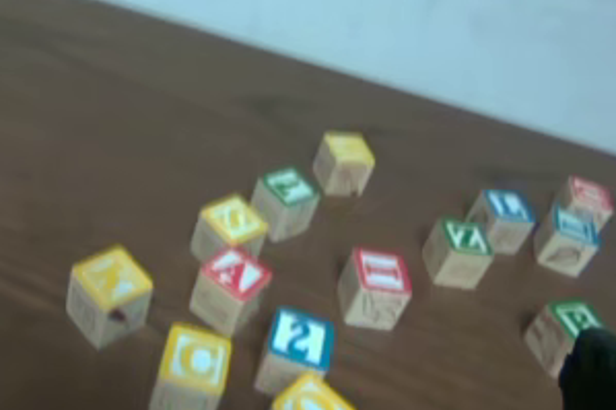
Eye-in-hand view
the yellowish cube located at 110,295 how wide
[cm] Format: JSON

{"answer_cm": 4.4}

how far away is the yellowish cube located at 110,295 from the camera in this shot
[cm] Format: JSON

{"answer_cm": 31.7}

